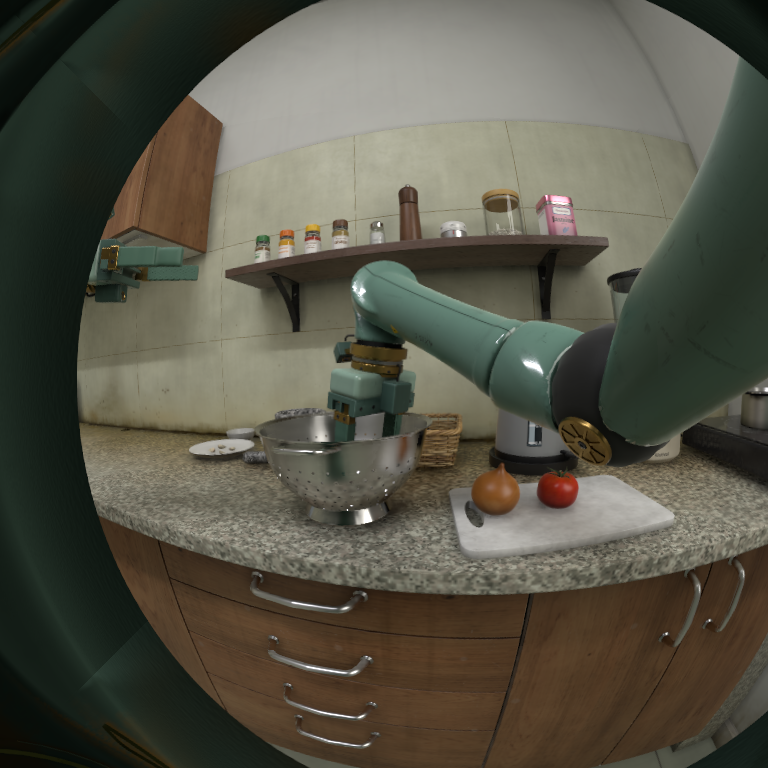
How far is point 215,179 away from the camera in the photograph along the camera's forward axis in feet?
3.213

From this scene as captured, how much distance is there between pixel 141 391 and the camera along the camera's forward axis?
1.104 meters

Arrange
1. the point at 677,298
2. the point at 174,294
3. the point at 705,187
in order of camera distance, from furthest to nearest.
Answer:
1. the point at 174,294
2. the point at 677,298
3. the point at 705,187

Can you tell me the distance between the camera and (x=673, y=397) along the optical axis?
0.111m

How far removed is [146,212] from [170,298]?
1.242 feet

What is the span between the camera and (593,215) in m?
0.739

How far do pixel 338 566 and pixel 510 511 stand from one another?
0.709ft

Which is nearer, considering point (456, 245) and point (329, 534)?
point (329, 534)

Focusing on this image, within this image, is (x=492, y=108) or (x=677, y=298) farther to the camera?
(x=492, y=108)

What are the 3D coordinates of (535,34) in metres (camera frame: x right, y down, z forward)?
(0.534, -1.232, 0.701)

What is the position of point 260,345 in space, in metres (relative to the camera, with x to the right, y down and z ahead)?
(-0.359, -0.112, 0.968)

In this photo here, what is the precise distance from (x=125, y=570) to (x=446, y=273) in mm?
1034

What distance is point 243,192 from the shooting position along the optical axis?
0.956 metres

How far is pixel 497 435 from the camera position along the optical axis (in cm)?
63.5

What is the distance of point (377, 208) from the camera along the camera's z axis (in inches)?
34.13

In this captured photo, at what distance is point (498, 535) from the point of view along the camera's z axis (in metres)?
0.345

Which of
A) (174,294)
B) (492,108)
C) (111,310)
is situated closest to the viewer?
(492,108)

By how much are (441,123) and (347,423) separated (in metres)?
0.935

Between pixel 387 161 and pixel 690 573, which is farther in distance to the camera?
pixel 387 161

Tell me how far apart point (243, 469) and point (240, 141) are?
110.2 centimetres

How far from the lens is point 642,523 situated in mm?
305

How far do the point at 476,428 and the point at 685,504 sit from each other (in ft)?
1.805

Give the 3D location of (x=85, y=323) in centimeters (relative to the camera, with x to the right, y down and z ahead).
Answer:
(-138.3, -28.0, 118.8)
